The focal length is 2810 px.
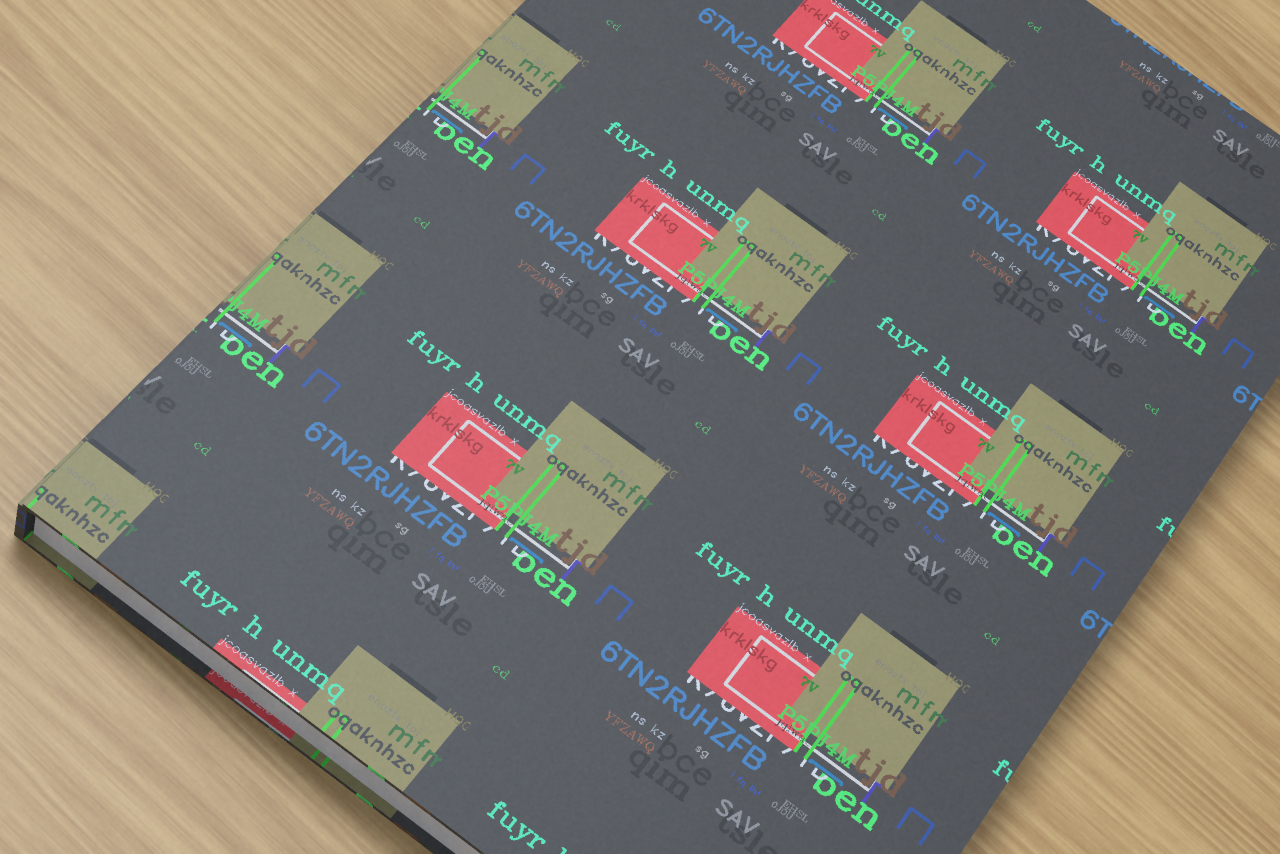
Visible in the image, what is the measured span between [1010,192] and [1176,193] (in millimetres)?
37

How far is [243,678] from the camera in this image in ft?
1.550

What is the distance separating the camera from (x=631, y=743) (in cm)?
47.7

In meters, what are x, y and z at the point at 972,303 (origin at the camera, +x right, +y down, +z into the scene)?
(0.064, -0.024, 0.542)

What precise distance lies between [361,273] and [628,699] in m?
0.094

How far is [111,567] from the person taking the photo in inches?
18.47

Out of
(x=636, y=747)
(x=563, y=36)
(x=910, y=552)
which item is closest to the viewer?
(x=636, y=747)

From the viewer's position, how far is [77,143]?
1.720 ft

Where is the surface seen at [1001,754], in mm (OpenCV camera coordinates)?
(64, 58, 494)

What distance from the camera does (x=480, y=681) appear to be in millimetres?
476

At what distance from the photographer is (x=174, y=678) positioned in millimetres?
476

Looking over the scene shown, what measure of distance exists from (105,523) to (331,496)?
39 millimetres

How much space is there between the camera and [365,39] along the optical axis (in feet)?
1.815

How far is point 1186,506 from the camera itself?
1.741 feet

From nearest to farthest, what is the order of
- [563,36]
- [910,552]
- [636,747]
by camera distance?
[636,747]
[910,552]
[563,36]

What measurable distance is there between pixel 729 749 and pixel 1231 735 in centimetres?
10.4

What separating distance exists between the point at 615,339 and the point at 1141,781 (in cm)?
12.6

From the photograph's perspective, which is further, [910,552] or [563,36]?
[563,36]

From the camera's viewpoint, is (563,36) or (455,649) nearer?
(455,649)

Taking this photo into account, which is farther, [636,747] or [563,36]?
[563,36]

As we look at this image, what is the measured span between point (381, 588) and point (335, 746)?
0.093 feet

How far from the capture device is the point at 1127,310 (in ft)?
1.807

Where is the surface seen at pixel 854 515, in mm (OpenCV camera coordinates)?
(39, 16, 511)
